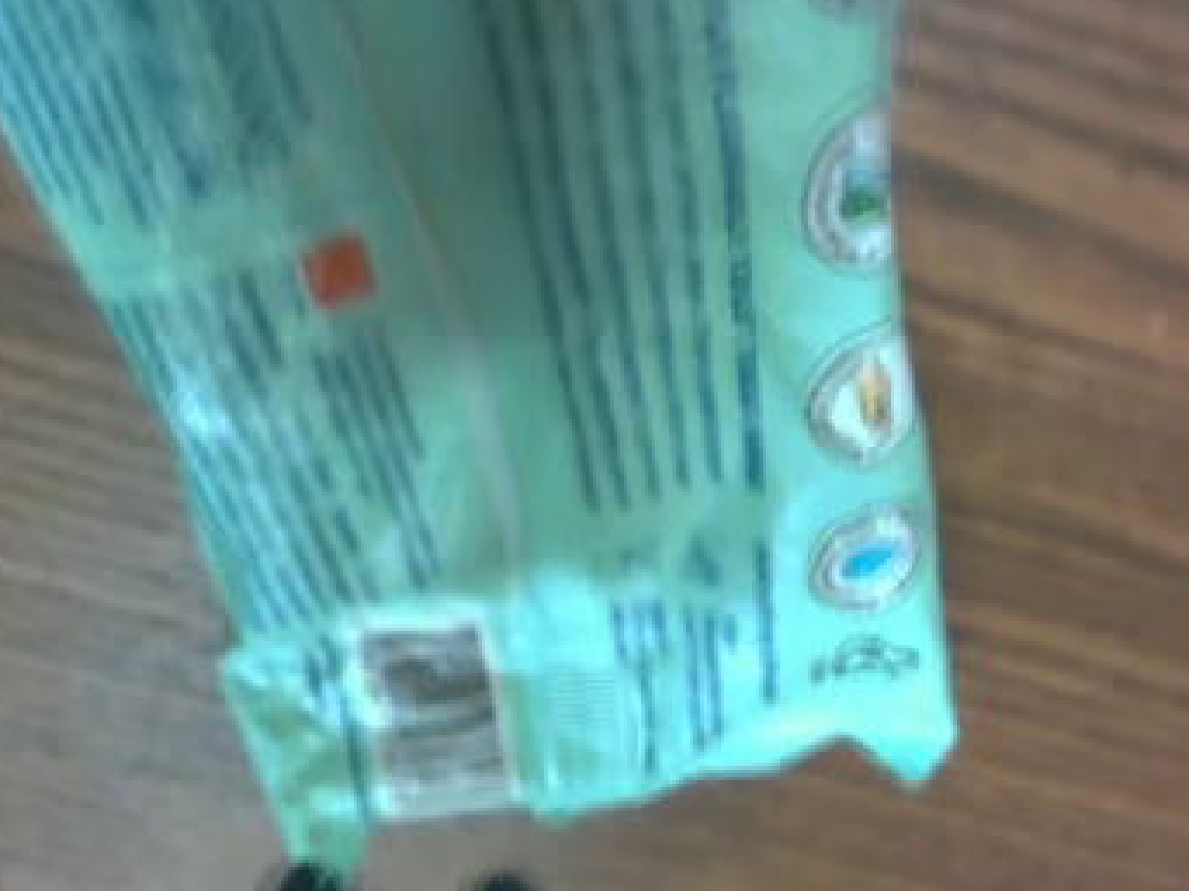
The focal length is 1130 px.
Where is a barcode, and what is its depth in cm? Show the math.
Pixel: (441, 771)
Opposite edges: (368, 728), (496, 714)
Size in the image = sqrt((496 - 368)**2 + (728 - 714)**2) = 129 px
True size ~ 1.4 cm
Distance from the camera = focal length * true size / size in the image = 1130 * 1.4 / 129 = 12.3 cm
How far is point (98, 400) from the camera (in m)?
0.13
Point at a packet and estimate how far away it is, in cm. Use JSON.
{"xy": [452, 136], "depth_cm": 8.5}
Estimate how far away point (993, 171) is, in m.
0.11
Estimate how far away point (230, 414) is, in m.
0.10
